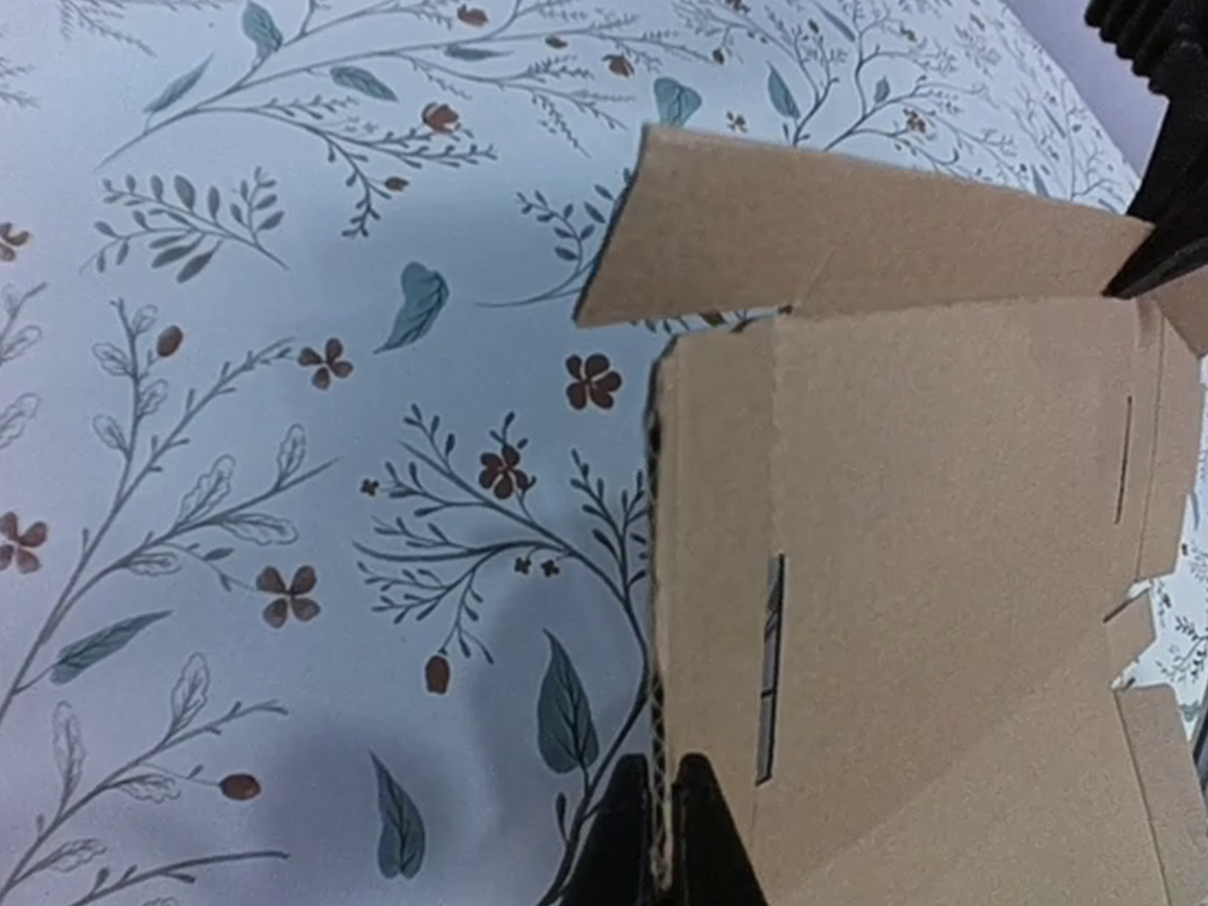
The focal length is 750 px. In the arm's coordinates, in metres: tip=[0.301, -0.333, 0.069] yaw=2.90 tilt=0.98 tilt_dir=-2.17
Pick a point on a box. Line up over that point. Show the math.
Box: at (922, 480)
Where the gripper would land: (518, 769)
Error right in the picture ≈ 0.064 m
Error up in the picture ≈ 0.058 m
Picture right, in the arm's axes = (cos(yaw), sin(yaw)) = (cos(2.90), sin(2.90)) = (-0.971, 0.239)
Picture up, in the arm's axes = (-sin(yaw), cos(yaw)) = (-0.239, -0.971)
Move = error right * picture right + error up * picture up = 0.064 * (-0.971, 0.239) + 0.058 * (-0.239, -0.971) = (-0.076, -0.041) m
Goal = tip + move = (0.301, -0.333) + (-0.076, -0.041) = (0.225, -0.374) m
Length of the move = sqrt((-0.076)^2 + (-0.041)^2) = 0.086 m
Already lined up (within 0.02 m)? 0.086 >= 0.02, so no
